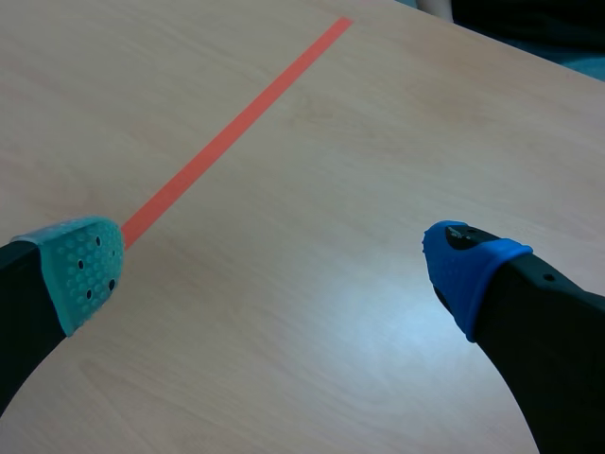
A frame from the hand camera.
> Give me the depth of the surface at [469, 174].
~0.398 m
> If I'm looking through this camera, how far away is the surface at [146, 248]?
~0.318 m
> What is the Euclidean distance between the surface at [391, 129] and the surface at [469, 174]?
~0.099 m
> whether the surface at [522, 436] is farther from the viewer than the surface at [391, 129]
no
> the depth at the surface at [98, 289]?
~0.101 m
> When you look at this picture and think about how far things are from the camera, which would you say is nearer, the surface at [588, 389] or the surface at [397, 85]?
the surface at [588, 389]
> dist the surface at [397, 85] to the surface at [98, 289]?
~0.445 m
